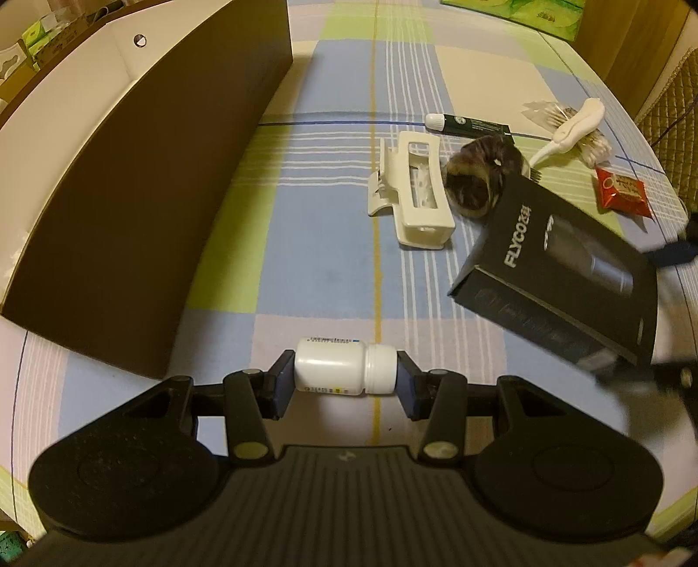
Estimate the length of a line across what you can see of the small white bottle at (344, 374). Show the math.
Actual size ~ 2.4 cm
Endpoints: (343, 394), (347, 339)
Size in pixels = sqrt((347 - 343)**2 + (394 - 339)**2) = 55 px
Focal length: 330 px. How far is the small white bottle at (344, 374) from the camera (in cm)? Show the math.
Distance = focal length * actual size / size in pixels = 330 * 2.4 / 55 = 14.4 cm
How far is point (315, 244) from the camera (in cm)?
19.3
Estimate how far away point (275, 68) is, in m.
0.244
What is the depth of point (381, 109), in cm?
24.5
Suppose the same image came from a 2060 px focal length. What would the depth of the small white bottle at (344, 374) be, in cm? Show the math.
Distance = focal length * actual size / size in pixels = 2060 * 2.4 / 55 = 89.9 cm
